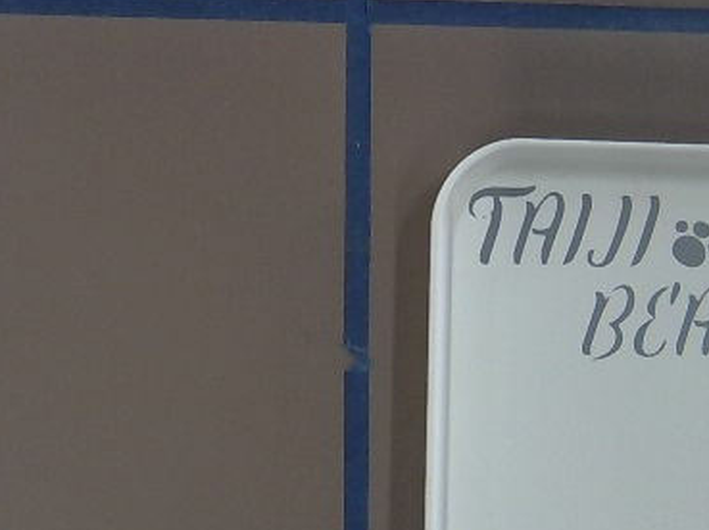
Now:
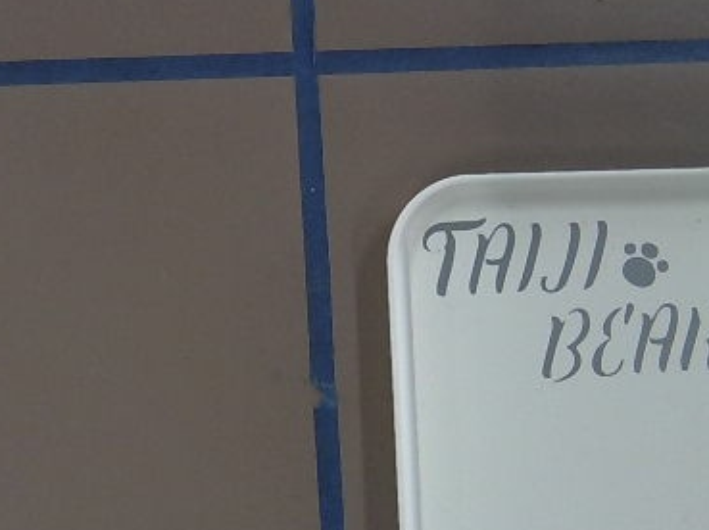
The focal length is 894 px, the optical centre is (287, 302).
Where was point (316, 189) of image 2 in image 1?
[361, 144]
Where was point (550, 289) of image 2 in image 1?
[596, 263]
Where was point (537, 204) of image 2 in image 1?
[590, 174]
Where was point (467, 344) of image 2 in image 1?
[507, 315]
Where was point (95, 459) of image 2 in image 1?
[117, 411]
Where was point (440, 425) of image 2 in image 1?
[474, 397]
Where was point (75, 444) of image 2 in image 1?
[98, 395]
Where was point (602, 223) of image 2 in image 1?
[655, 198]
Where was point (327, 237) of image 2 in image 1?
[370, 195]
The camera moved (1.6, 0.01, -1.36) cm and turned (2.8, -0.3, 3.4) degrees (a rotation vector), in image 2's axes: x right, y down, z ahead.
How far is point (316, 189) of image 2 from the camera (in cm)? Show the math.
In image 1: (361, 144)
Lens distortion: small
Without the rotation = (361, 144) rotated by (-2.8, 0.3, -3.4) degrees = (357, 184)
Parallax in x = 357 - 316 = 41 px
Pixels from centre = 357 - 287 = 70 px
Depth = (focal length * move right - pixels from centre * move ahead) / parallax = (894 * 1.6 - 70 * (-1.36)) / 41 = (1430.4 - (-95.2)) / 41 = 1525.6 / 41 = 37.2 cm
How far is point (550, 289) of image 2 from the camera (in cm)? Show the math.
In image 1: (596, 263)
Lens distortion: small
Without the rotation = (596, 263) rotated by (-2.8, 0.3, -3.4) degrees = (599, 288)
Parallax in x = 599 - 550 = 49 px
Pixels from centre = 599 - 287 = 312 px
Depth = (focal length * move right - pixels from centre * move ahead) / parallax = (894 * 1.6 - 312 * (-1.36)) / 49 = (1430.4 - (-424.32)) / 49 = 1854.72 / 49 = 37.9 cm
